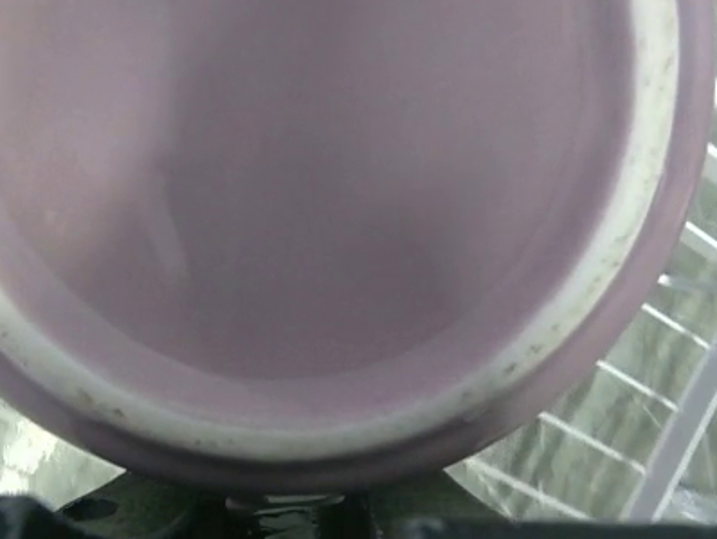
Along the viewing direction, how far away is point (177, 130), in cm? Around 7.4 cm.
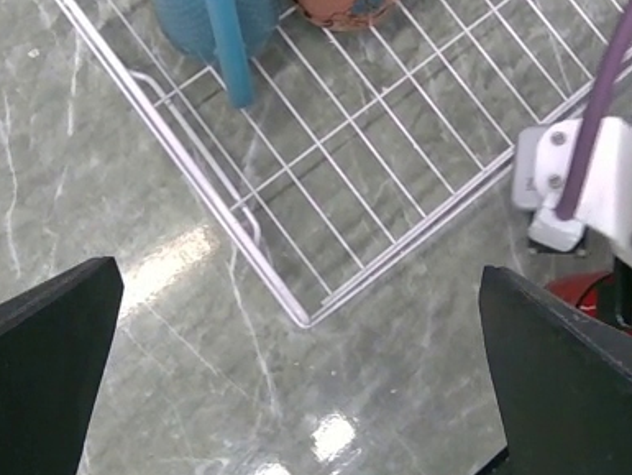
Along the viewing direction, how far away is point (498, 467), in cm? Around 45.8 cm.
